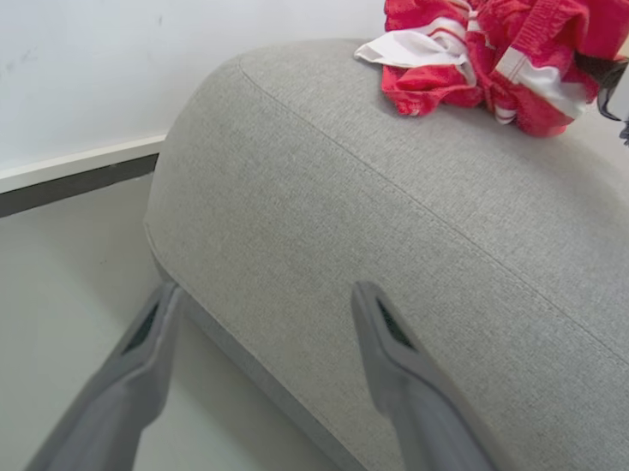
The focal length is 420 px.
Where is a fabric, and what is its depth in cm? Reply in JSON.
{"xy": [476, 47], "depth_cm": 36.1}
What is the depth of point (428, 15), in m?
0.399
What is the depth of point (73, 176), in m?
0.618
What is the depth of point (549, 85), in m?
0.330
